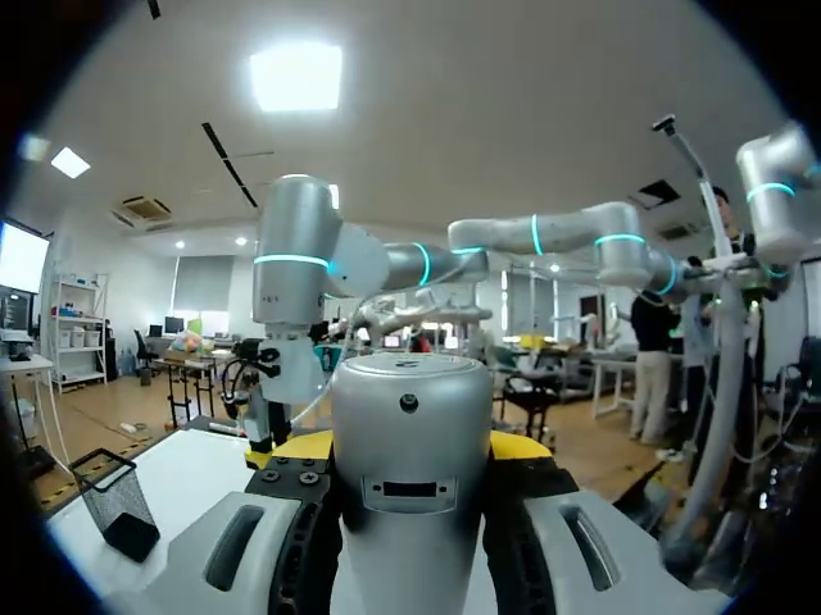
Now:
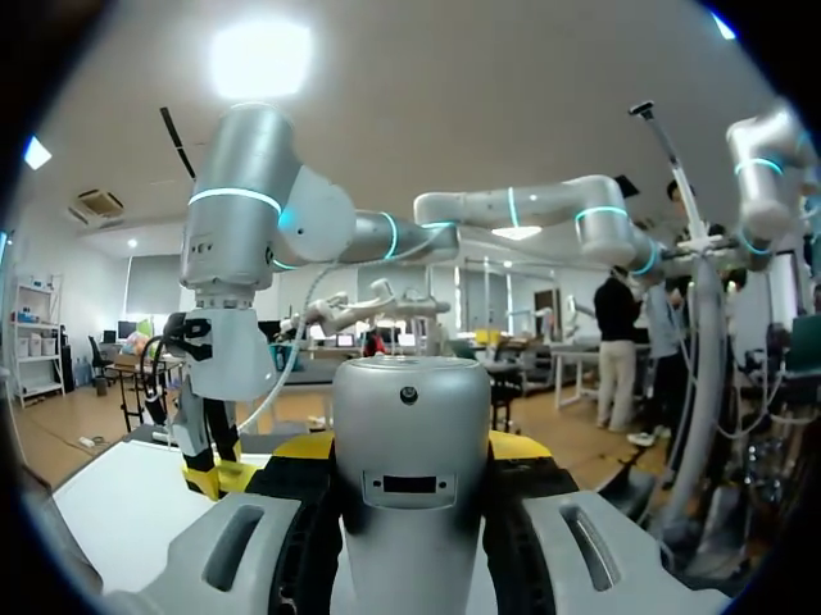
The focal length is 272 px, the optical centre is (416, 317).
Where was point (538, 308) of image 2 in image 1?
[583, 313]
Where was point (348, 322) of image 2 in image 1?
[393, 327]
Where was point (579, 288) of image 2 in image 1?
[621, 296]
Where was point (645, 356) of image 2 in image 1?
[680, 368]
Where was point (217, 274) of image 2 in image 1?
[283, 318]
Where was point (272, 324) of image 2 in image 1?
[321, 327]
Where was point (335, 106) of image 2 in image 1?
[376, 118]
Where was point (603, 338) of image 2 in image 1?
[640, 348]
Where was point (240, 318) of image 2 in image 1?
[300, 347]
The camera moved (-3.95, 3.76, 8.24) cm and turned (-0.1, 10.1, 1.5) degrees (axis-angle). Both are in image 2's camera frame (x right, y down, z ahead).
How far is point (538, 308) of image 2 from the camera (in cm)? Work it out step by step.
In image 1: (583, 313)
Lens distortion: too large to triangulate
Depth ≈ 553.2 cm
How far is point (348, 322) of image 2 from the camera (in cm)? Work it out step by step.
In image 1: (393, 327)
Lens distortion: small
Corrected for the turn = (393, 327) rotated by (0.1, -10.1, -1.5) degrees = (344, 328)
Parallax in y = 328 - 322 = 6 px, too small to triangulate
Depth ≈ 146.6 cm
